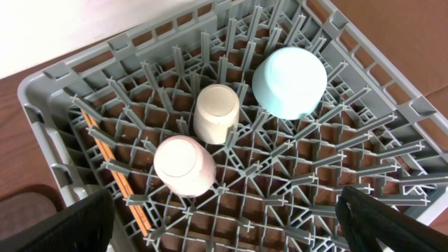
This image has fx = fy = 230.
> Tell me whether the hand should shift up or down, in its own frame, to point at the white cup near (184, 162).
down
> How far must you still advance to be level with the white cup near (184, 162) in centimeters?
14.1
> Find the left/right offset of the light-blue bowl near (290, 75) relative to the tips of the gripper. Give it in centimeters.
right 9.9
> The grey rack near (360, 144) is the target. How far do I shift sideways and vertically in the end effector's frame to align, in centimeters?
right 23.7 / down 12.2
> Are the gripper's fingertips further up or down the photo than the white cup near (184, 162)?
down
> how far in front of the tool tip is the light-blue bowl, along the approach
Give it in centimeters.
26.5
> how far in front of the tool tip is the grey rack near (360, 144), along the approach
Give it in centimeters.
27.1
